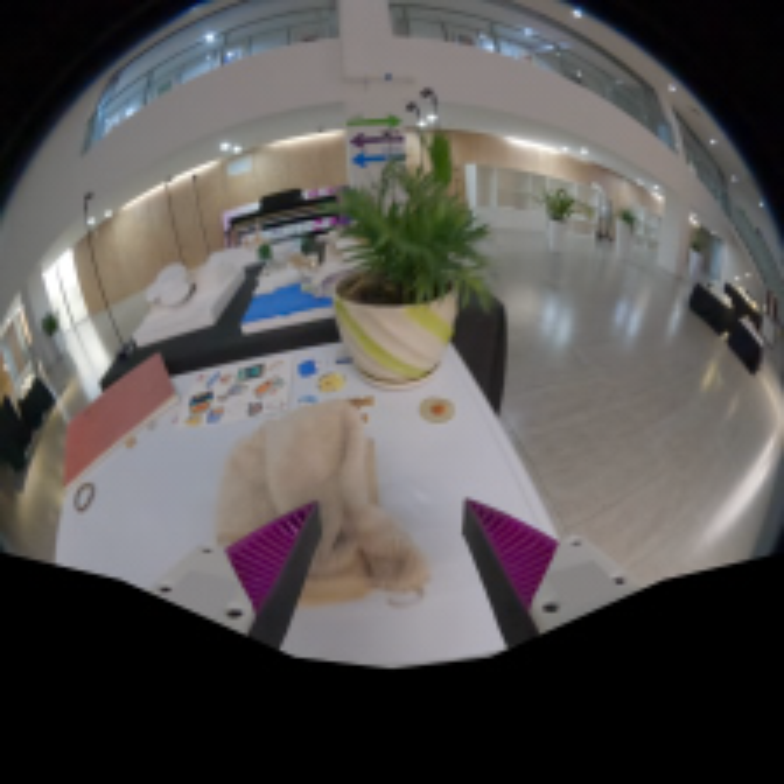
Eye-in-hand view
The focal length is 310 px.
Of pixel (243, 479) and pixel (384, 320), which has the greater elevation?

Pixel (384, 320).

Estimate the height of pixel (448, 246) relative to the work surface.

0.22 m.

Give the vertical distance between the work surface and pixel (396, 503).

0.00 m.

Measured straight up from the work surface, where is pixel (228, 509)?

0.02 m.

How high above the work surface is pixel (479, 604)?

0.00 m.

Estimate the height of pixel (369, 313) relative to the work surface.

0.14 m.

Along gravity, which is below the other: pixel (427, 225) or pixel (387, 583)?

Pixel (387, 583).

